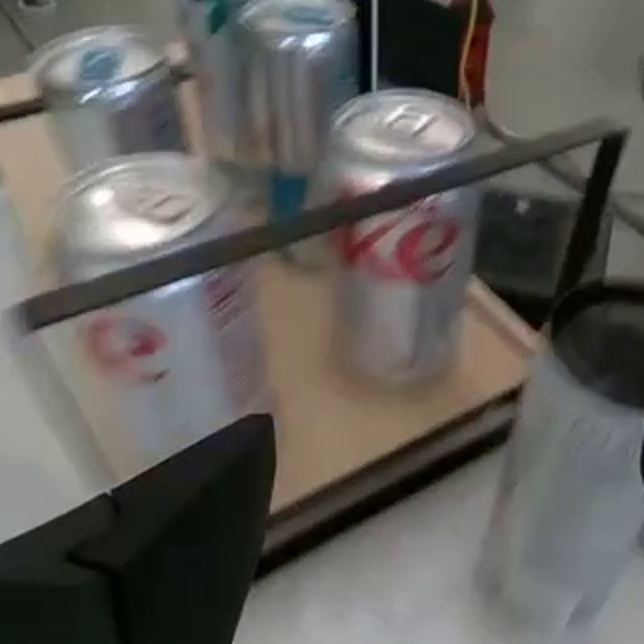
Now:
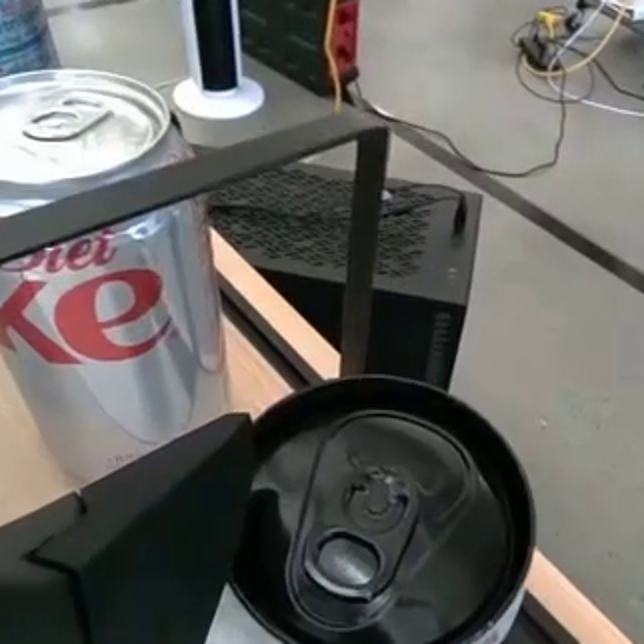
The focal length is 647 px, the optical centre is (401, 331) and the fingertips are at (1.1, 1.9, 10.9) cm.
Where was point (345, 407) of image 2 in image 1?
[620, 300]
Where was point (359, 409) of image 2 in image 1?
[633, 299]
